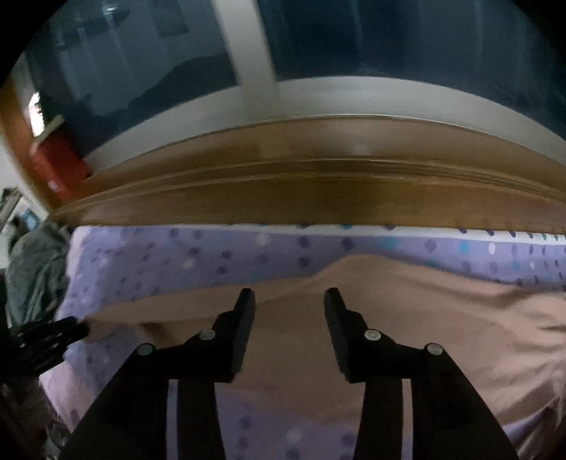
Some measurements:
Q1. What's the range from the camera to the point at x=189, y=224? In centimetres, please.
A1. The camera is 26.4 centimetres from the point at x=189, y=224.

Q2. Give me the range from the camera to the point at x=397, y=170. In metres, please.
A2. The camera is 0.158 metres from the point at x=397, y=170.

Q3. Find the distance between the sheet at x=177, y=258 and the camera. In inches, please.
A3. That's 9.4 inches.

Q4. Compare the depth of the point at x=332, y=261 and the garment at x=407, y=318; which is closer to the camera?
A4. The garment at x=407, y=318, it seems.

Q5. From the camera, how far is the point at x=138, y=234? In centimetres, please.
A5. I'd estimate 28.1 centimetres.

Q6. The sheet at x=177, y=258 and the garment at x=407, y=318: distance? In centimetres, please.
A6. Best guess: 25.1 centimetres.

